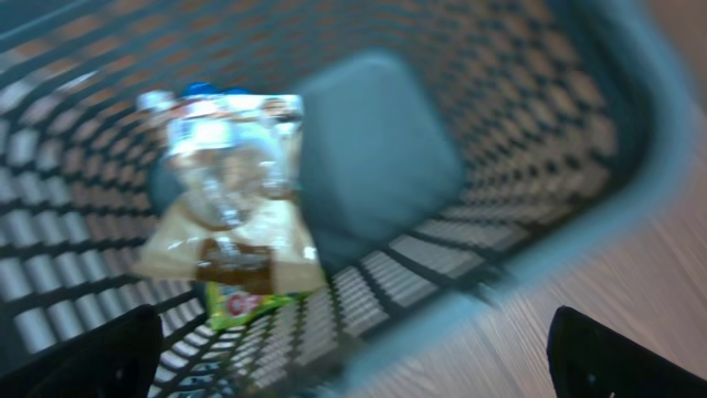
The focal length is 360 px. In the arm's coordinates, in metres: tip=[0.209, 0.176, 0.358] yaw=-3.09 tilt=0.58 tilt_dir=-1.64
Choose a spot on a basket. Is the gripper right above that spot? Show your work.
Basket: at (499, 125)
Where the gripper would land: (330, 262)
Gap right in the picture ~ 0.159 m
Gap up in the picture ~ 0.137 m
Picture right, in the arm's axes = (cos(yaw), sin(yaw)) = (cos(-3.09), sin(-3.09)) = (-0.999, -0.052)
Picture up, in the arm's axes = (-sin(yaw), cos(yaw)) = (0.052, -0.999)
Move = gap right * picture right + gap up * picture up = 0.159 * (-0.999, -0.052) + 0.137 * (0.052, -0.999) = (-0.152, -0.145) m
New position = tip + move = (0.209, 0.176) + (-0.152, -0.145) = (0.057, 0.031) m
Distance to move = sqrt((-0.152)**2 + (-0.145)**2) = 0.210 m
Lined up (within 0.02 m)? 0.210 >= 0.02, so no
